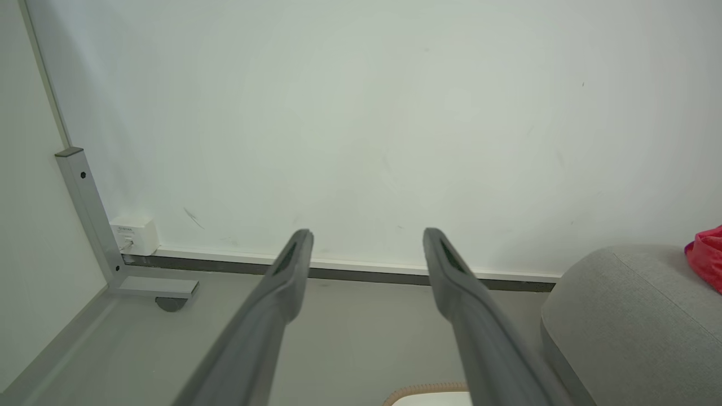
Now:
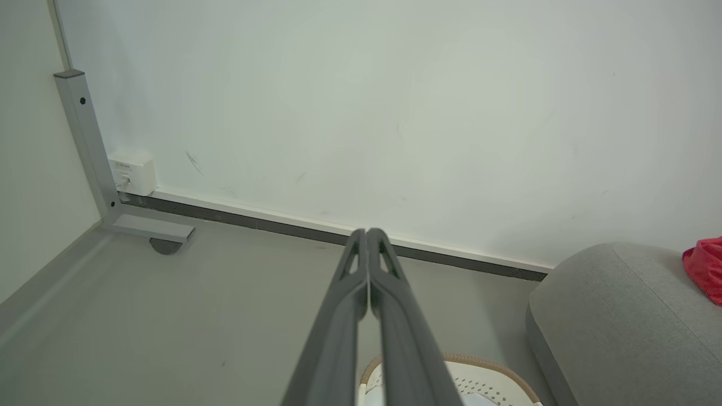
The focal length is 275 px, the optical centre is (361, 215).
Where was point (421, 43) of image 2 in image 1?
[395, 82]
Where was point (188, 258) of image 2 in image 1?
[194, 313]
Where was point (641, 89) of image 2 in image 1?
[612, 95]
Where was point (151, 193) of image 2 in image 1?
[154, 251]
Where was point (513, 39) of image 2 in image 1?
[480, 67]
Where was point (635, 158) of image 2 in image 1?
[620, 159]
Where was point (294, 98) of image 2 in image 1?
[283, 147]
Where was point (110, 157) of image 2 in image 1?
[112, 222]
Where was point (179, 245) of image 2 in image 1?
[184, 300]
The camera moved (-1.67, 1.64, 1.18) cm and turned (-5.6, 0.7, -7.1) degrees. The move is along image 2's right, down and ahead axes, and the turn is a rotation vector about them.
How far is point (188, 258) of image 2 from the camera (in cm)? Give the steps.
In image 1: (194, 313)
Lens distortion: small
Without the rotation = (194, 313) rotated by (5.6, -0.7, 7.1) degrees = (185, 263)
Disparity in y = 263 - 258 = 5 px, too small to triangulate
Depth by eye ≈ 65.6 cm
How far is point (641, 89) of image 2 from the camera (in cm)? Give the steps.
In image 1: (612, 95)
Lens distortion: too large to triangulate
Depth by eye ≈ 56.2 cm
